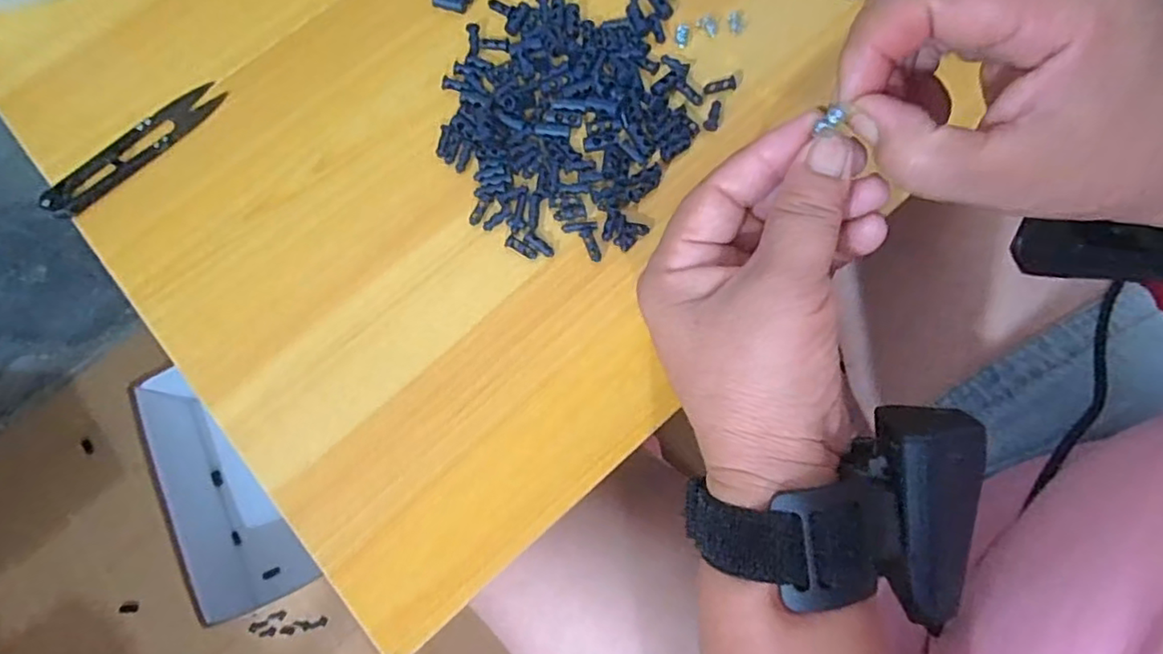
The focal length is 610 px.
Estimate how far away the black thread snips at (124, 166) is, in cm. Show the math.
Opposite edges: (43, 210), (213, 85)
Actual size ≈ 11.0 cm
Size in the image = √((213 - 43)² + (210 - 85)²) = 211 px
Distance from the camera = focal length · actual size / size in the image = 610 · 11.0 / 211 = 31.8 cm
